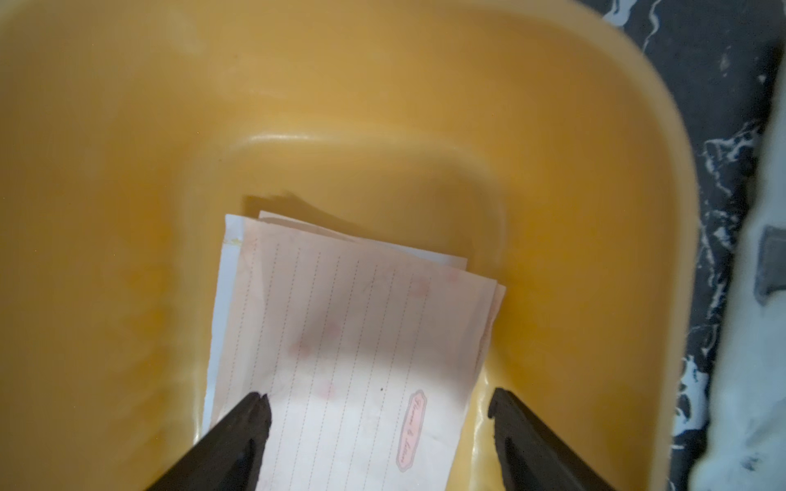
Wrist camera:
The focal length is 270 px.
fingertip plane to the paper seen at (358,326): 26 mm
the paper seen at (358,326) lateral offset from jaws: 10 mm left
